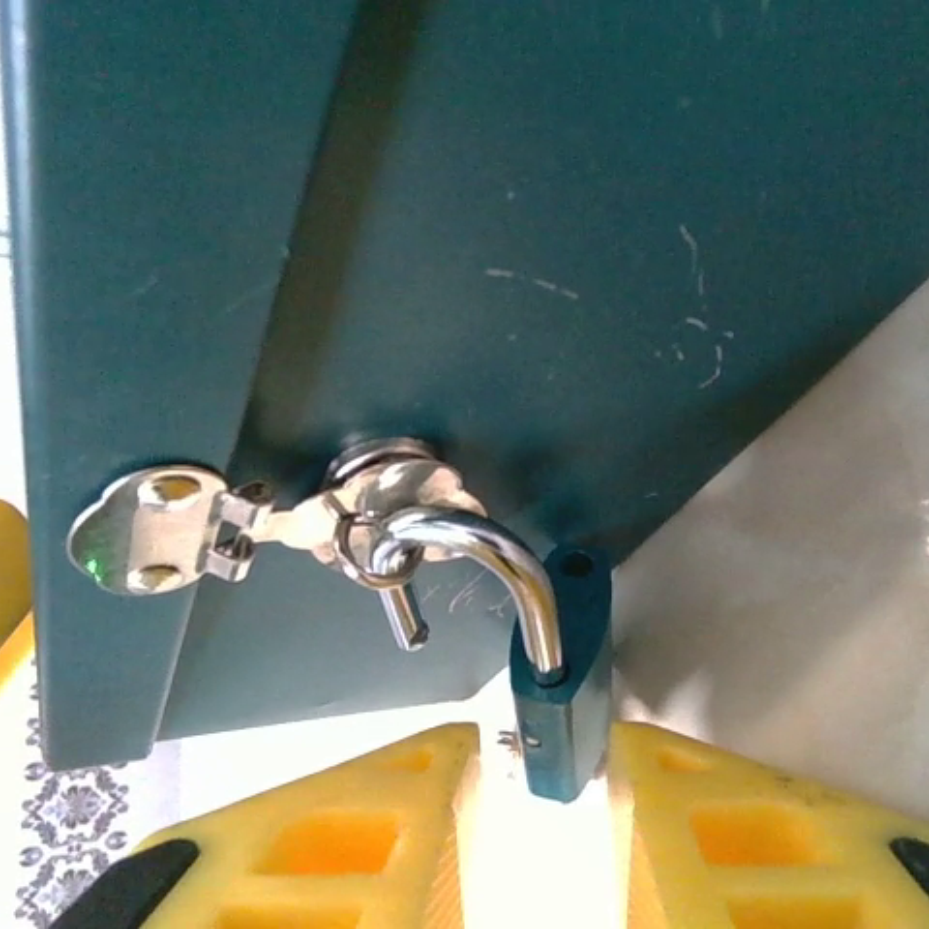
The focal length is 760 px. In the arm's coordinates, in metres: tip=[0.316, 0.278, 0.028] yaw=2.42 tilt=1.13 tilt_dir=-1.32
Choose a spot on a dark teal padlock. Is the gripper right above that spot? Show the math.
Dark teal padlock: at (562, 707)
Where the gripper would land: (547, 760)
Error right in the image ≈ 0.009 m
Error up in the image ≈ 0.008 m
Image right, in the arm's axes = (cos(yaw), sin(yaw)) = (cos(2.42), sin(2.42)) = (-0.751, 0.661)
Image up, in the arm's axes = (-sin(yaw), cos(yaw)) = (-0.661, -0.751)
Move = error right × image right + error up × image up = 0.009 × (-0.751, 0.661) + 0.008 × (-0.661, -0.751) = (-0.012, 0.000) m
Goal = tip + move = (0.316, 0.278) + (-0.012, 0.000) = (0.304, 0.278) m
Distance to move = √((-0.012)² + 0.000²) = 0.012 m
Lined up (within 0.02 m)? 0.012 < 0.02, so yes
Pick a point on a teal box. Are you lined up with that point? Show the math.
Teal box: at (600, 233)
Where the gripper would land: (547, 760)
Error right in the image ≈ 0.036 m
Error up in the image ≈ 0.049 m
Image right, in the arm's axes = (cos(yaw), sin(yaw)) = (cos(2.42), sin(2.42)) = (-0.751, 0.661)
Image up, in the arm's axes = (-sin(yaw), cos(yaw)) = (-0.661, -0.751)
Move = error right × image right + error up × image up = 0.036 × (-0.751, 0.661) + 0.049 × (-0.661, -0.751) = (-0.059, -0.013) m
Goal = tip + move = (0.316, 0.278) + (-0.059, -0.013) = (0.257, 0.265) m
Distance to move = √((-0.059)² + (-0.013)²) = 0.060 m
Lined up (within 0.02 m)? 0.060 ≥ 0.02, so no
